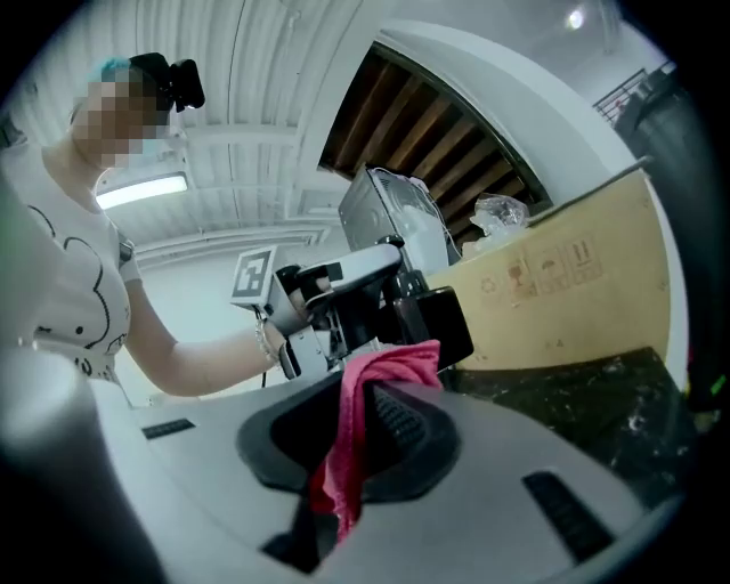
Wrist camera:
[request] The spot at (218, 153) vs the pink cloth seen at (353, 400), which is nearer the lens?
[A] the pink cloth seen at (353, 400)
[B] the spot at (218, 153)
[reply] A
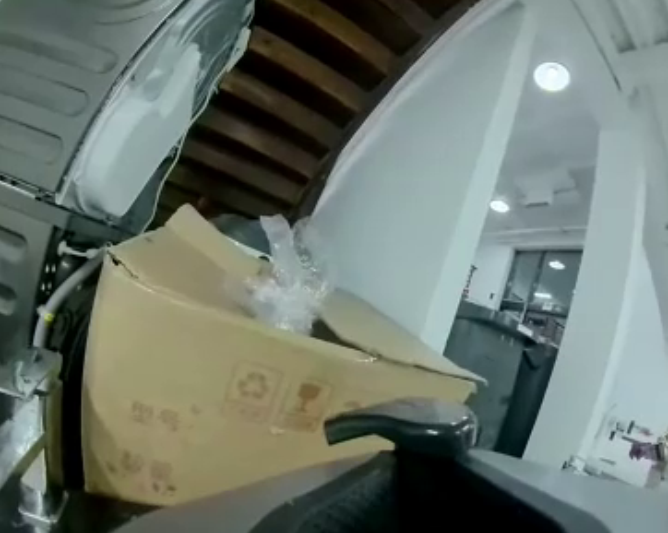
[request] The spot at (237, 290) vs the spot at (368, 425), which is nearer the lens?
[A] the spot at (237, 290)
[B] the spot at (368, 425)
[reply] B
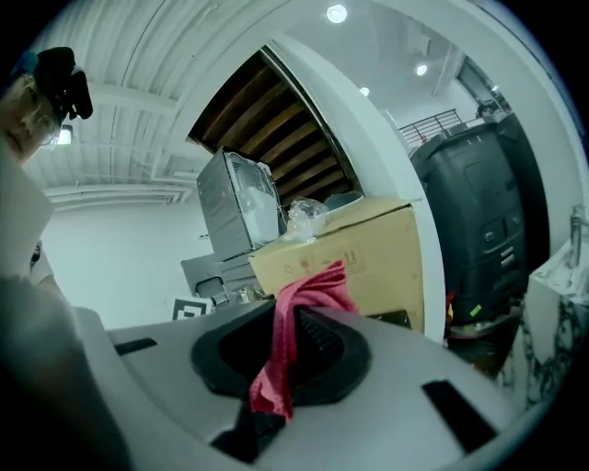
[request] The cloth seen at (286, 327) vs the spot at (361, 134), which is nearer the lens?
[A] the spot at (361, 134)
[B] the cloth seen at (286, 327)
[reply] B
